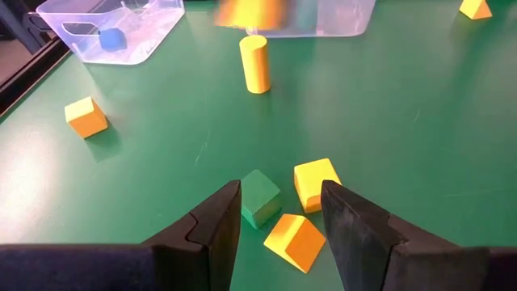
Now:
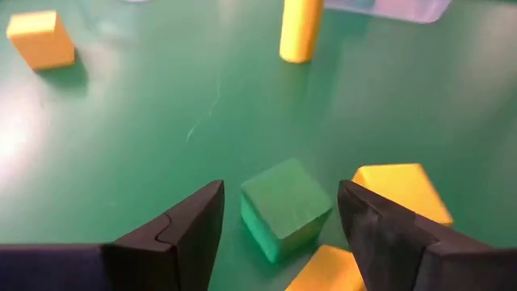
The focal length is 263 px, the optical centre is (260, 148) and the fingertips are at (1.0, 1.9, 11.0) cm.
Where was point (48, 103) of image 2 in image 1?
[98, 159]
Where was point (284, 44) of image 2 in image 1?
[248, 81]
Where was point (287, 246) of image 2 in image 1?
[262, 218]
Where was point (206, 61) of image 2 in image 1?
[196, 103]
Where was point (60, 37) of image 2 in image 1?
[97, 113]
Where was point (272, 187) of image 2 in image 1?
[246, 187]
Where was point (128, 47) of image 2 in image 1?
[139, 105]
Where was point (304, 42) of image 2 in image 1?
[261, 77]
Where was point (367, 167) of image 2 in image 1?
[299, 166]
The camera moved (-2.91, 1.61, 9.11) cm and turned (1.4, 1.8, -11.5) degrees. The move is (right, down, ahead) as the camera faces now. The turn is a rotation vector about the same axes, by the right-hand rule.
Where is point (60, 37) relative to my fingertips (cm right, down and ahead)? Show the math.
Match in image 1: (97, 113)
Lens distortion: small
Corrected for the turn = (97, 113) rotated by (-1.4, -1.8, 11.5) degrees = (96, 86)
Parallax in y = 86 - 37 = 49 px
Pixels from centre = 86 - 148 = -62 px
Depth = (focal length * move down - pixels from centre * move ahead) / parallax = (263 * 1.61 - (-62) * 9.11) / 49 = (423.43 - (-564.82)) / 49 = 988.25 / 49 = 20.2 cm
Right of the camera ~ -15.6 cm
Down from the camera ~ -8.6 cm
From the fingertips = (right, down, depth) - fingertips = (-15.6, -8.6, 20.2) - (1.0, 1.9, 11.0) = (-16.6, -10.5, 9.2) cm
Would the fingertips close on that exact spot? no
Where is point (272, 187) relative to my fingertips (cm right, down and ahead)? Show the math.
Match in image 1: (246, 187)
Lens distortion: small
Corrected for the turn = (246, 187) rotated by (-1.4, -1.8, 11.5) degrees = (229, 189)
Parallax in x = 229 - 272 = -43 px
Pixels from centre = 229 - 260 = -31 px
Depth = (focal length * move right - pixels from centre * move ahead) / parallax = (263 * (-2.91) - (-31) * 9.11) / (-43) = (-765.33 - (-282.41)) / (-43) = -482.92 / (-43) = 11.2 cm
Right of the camera = (x - centre x) * depth / focal length = (272 - 260) * 11.2 / 263 = 0.5 cm
Down from the camera = (y - centre y) * depth / focal length = (187 - 148) * 11.2 / 263 = 1.7 cm
From the fingertips = (right, down, depth) - fingertips = (0.5, 1.7, 11.2) - (1.0, 1.9, 11.0) = (-0.5, -0.2, 0.2) cm
Would the fingertips close on that exact spot? yes
